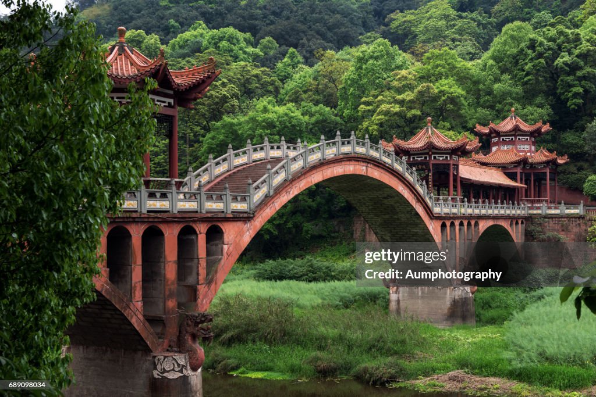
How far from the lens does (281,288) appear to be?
45406mm

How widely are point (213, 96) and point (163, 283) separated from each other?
43602mm

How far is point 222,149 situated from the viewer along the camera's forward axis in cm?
5762

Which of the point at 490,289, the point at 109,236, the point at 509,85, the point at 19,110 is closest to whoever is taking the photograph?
the point at 19,110

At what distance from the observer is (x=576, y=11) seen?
77500 millimetres

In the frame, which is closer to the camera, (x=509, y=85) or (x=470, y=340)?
(x=470, y=340)

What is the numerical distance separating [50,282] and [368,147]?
2413 centimetres

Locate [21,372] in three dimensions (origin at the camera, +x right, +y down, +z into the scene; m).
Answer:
(-3.30, 2.07, 7.87)

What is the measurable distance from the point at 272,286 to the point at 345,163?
18.0 meters

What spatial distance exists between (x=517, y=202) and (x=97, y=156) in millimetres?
49360

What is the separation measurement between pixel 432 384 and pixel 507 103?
4447 cm

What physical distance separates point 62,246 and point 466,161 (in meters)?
45.7

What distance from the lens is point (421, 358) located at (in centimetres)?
2964

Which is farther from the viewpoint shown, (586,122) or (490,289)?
(586,122)

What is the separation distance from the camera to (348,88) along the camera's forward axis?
2562 inches

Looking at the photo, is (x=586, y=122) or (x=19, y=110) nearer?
(x=19, y=110)

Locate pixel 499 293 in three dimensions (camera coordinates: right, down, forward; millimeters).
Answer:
(12713, 5998, 41750)

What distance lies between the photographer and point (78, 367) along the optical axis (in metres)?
19.4

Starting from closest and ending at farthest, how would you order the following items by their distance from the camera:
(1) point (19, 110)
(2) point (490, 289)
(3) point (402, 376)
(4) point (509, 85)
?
1. (1) point (19, 110)
2. (3) point (402, 376)
3. (2) point (490, 289)
4. (4) point (509, 85)

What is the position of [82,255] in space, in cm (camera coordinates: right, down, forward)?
(-296, 78, 906)

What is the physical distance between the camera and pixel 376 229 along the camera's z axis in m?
39.7

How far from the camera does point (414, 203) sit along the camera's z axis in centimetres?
3578

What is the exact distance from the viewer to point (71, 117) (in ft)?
29.3
